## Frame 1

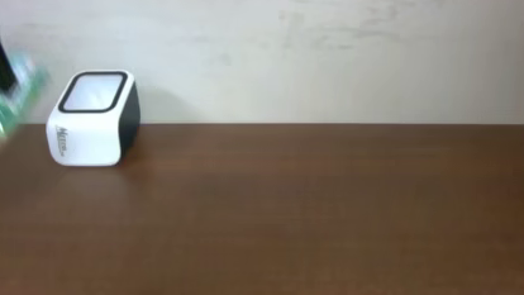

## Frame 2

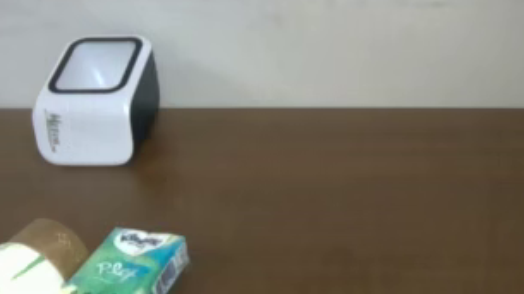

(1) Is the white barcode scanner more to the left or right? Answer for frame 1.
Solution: left
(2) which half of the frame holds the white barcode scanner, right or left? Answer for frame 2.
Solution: left
